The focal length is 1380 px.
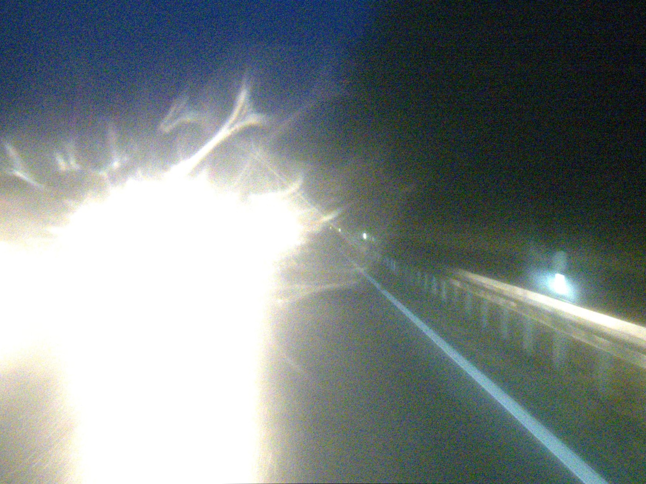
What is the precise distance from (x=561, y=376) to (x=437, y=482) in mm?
5414

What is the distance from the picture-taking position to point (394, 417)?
419 inches

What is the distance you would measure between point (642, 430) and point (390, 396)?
2.45m

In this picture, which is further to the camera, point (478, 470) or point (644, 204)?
point (644, 204)

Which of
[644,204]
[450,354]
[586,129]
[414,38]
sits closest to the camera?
[450,354]

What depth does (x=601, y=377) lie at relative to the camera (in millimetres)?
12673

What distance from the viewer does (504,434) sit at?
1006 centimetres

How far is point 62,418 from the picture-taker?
35.7 feet

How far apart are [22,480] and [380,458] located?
222 centimetres

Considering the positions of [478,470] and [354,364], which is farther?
[354,364]

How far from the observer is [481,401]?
1168 centimetres

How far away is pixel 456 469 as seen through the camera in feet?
28.1

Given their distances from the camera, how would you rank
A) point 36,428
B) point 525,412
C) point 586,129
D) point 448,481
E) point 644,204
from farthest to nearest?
point 586,129 → point 644,204 → point 525,412 → point 36,428 → point 448,481

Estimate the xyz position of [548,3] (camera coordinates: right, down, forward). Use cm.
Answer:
(598, -630, 3660)

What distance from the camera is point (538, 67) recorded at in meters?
39.0

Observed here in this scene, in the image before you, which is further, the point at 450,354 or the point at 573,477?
the point at 450,354

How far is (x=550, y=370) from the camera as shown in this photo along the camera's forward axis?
14.4 m

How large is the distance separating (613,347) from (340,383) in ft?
9.53

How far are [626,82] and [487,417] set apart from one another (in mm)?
23056

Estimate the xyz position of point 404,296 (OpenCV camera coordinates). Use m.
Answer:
(1.64, 1.09, 27.84)

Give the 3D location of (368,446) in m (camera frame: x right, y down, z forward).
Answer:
(0.31, 1.37, 9.32)

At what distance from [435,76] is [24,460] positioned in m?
40.3

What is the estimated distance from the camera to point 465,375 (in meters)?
13.6
